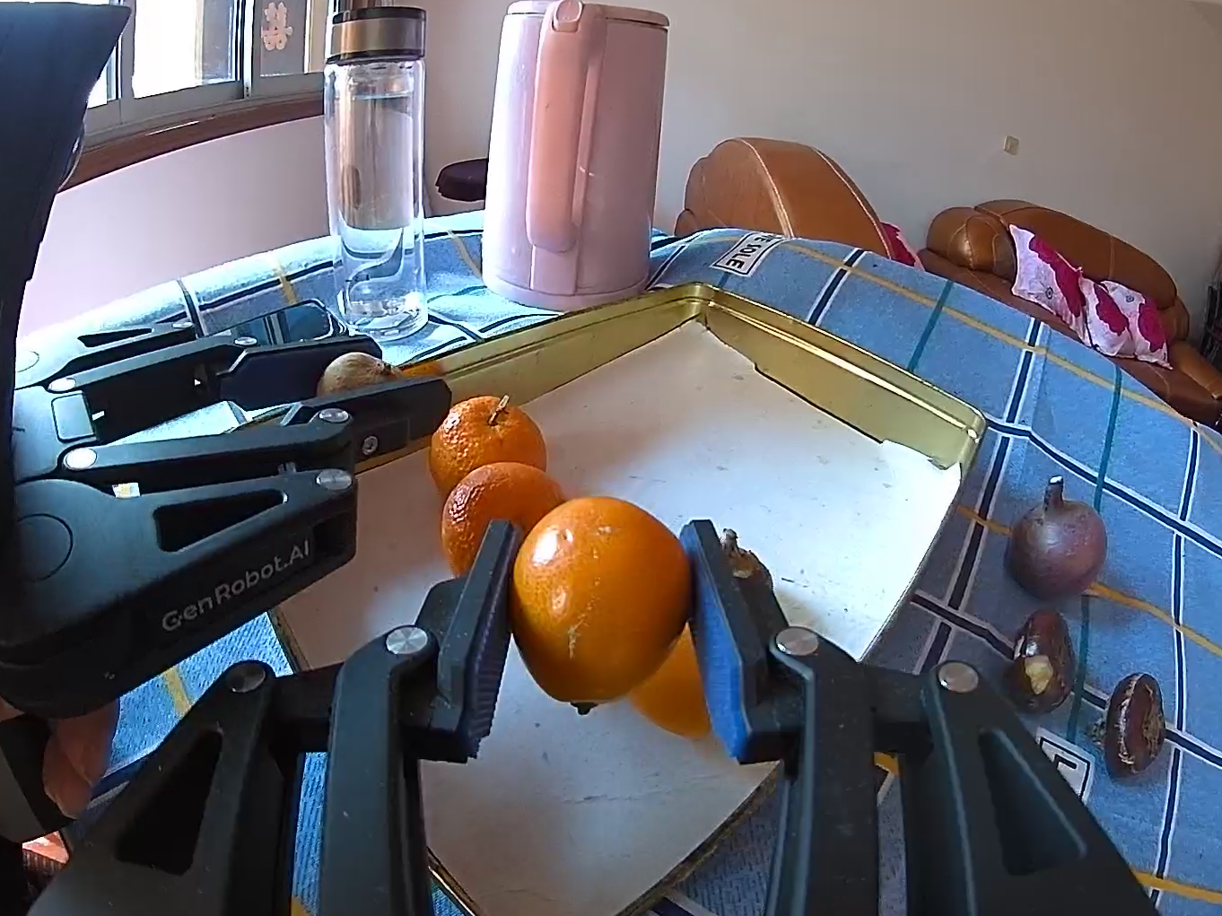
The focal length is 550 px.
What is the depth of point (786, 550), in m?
0.21
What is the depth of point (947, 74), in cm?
186.0
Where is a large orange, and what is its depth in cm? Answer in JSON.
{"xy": [601, 575], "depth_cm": 9.2}
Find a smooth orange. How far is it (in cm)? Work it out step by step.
Pixel: (482, 429)
Edge pixels: (428, 456), (536, 425)
Apparent span = sqrt((536 - 428)^2 + (456 - 425)^2) = 112 px
True span ≈ 4.3 cm
Depth = focal length * true span / apparent span = 550 * 4.3 / 112 = 21.1 cm
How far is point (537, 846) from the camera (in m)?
0.11
